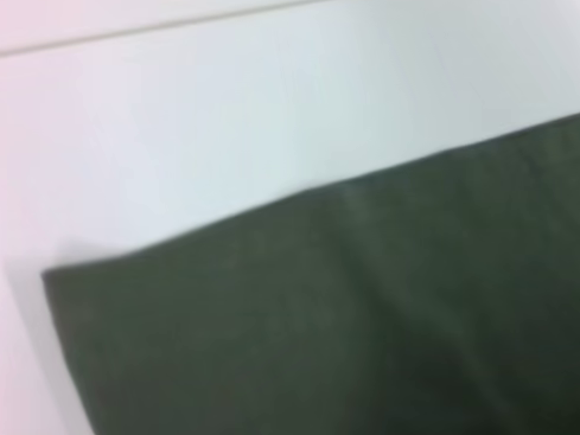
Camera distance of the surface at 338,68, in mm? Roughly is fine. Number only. 359
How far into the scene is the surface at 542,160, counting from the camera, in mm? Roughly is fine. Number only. 358
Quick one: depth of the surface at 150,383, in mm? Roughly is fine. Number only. 292
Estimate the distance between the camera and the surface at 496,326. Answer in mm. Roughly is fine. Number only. 323
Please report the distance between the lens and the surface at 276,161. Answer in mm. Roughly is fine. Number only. 334
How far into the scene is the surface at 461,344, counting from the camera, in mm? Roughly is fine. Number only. 317
